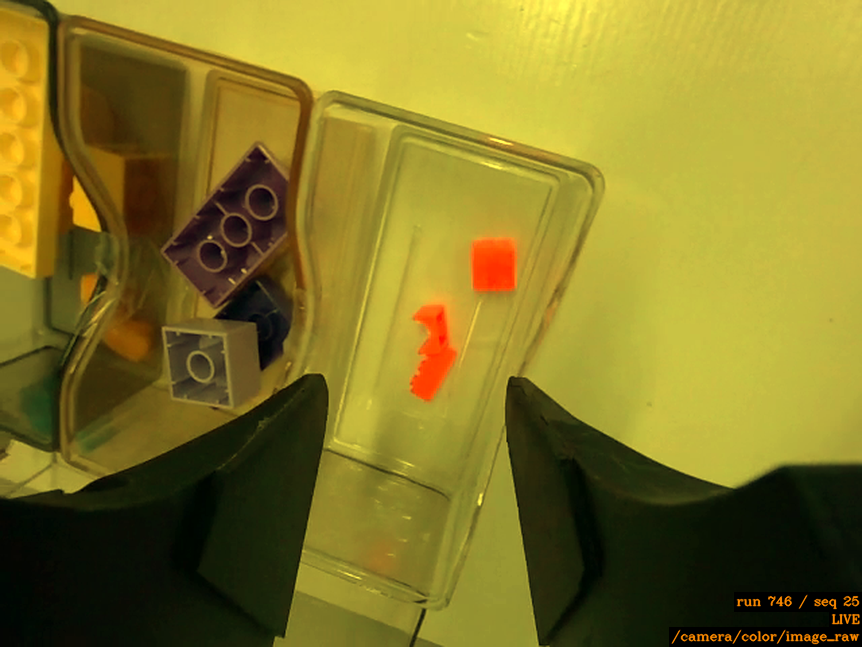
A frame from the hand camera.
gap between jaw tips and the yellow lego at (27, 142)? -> 177 mm
